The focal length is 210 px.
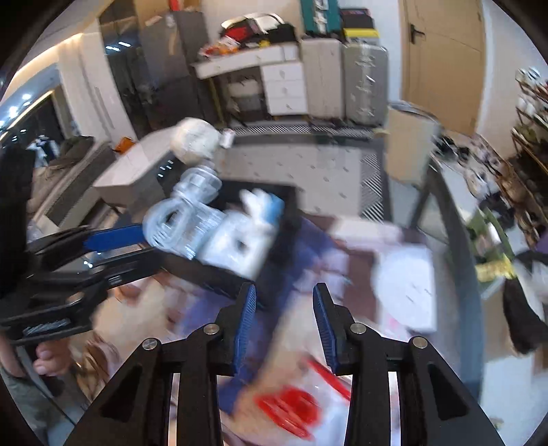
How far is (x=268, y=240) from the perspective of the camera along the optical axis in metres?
0.206

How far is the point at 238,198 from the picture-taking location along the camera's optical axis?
25.1cm

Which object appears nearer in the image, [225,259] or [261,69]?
[225,259]

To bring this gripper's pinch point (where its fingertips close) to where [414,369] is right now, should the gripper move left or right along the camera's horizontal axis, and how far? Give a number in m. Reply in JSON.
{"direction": "right", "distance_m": 0.045}

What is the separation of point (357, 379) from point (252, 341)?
15.7cm

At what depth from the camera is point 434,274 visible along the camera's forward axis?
200 mm

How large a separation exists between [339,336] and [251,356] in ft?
0.451

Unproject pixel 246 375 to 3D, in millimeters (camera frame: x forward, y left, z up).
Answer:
(167, 36, -130)

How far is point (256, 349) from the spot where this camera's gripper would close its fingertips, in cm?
9.4

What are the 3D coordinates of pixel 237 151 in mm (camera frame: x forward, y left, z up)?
(475, 115, 209)

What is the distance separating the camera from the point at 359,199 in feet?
1.024

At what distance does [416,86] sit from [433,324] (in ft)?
7.090

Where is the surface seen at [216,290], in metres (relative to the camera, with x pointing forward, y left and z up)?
(0.217, 0.074, -0.058)

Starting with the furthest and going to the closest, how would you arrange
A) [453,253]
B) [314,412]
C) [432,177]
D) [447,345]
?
[432,177] > [453,253] > [447,345] > [314,412]

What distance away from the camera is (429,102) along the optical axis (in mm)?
1349

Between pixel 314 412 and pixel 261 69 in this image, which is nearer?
pixel 314 412

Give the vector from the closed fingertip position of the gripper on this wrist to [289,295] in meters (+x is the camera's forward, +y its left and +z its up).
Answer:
(0.086, -0.005, -0.024)

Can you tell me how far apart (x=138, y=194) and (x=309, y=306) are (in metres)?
0.863

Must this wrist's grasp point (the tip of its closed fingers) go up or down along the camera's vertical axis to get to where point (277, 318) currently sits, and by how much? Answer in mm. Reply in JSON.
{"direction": "down", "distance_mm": 45}

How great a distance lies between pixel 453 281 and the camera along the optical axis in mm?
190

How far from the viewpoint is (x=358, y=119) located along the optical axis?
1387mm

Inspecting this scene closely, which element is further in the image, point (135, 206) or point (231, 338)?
point (135, 206)

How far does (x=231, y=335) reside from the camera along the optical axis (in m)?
0.077

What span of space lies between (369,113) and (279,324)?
1654 mm

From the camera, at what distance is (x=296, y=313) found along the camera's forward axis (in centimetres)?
20.2

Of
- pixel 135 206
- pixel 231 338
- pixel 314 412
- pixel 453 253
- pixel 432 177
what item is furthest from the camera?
pixel 135 206

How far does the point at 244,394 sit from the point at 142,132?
310.7 centimetres
